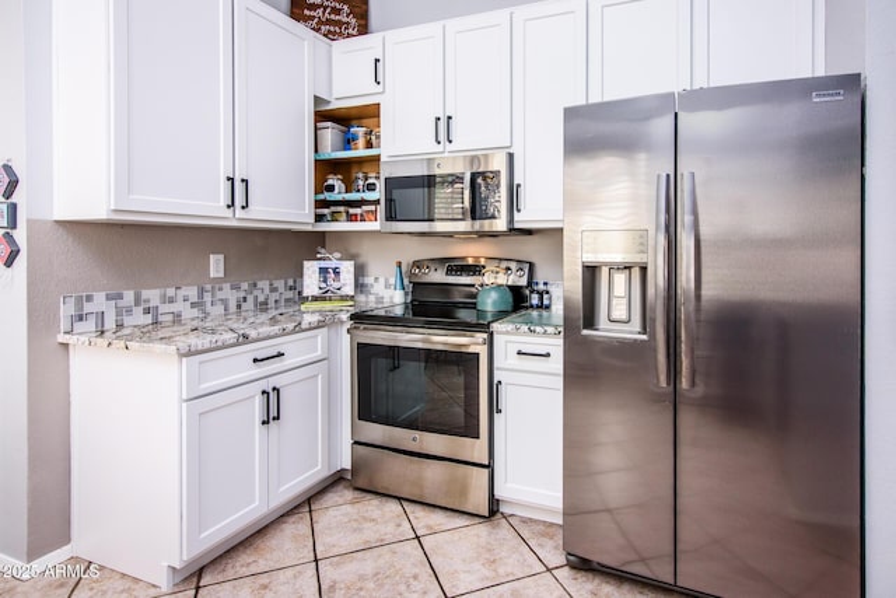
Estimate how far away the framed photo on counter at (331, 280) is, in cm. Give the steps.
Edge pixels: (302, 278), (355, 278)
Actual size ~ 27.3 cm
Size in pixels = 355 - 302 = 53 px
Focal length ~ 540 px
Distance = focal length * actual size / size in pixels = 540 * 27.3 / 53 = 278.2 cm
